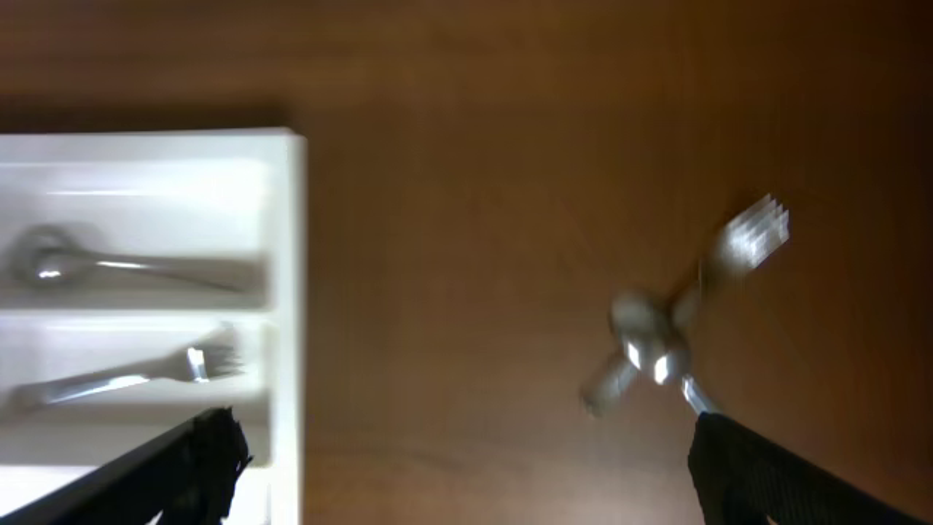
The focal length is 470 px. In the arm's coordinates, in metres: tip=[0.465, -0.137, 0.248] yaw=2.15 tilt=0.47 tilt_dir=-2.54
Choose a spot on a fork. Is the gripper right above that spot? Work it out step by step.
Fork: at (206, 362)
Going straight down, the gripper lands at: (467, 322)
Gap right in the image ≈ -0.195 m
Gap up in the image ≈ -0.033 m
Image right, in the arm's axes = (cos(yaw), sin(yaw)) = (cos(2.15), sin(2.15)) = (-0.547, 0.837)
Image up, in the arm's axes = (-sin(yaw), cos(yaw)) = (-0.837, -0.547)
Move = gap right * image right + gap up * image up = -0.195 * (-0.547, 0.837) + (-0.033) * (-0.837, -0.547) = (0.134, -0.145) m
Target = tip + move = (0.465, -0.137) + (0.134, -0.145) = (0.599, -0.282) m
Distance to move = sqrt(0.134^2 + (-0.145)^2) = 0.197 m
Lined up (within 0.02 m)? 0.197 >= 0.02, so no
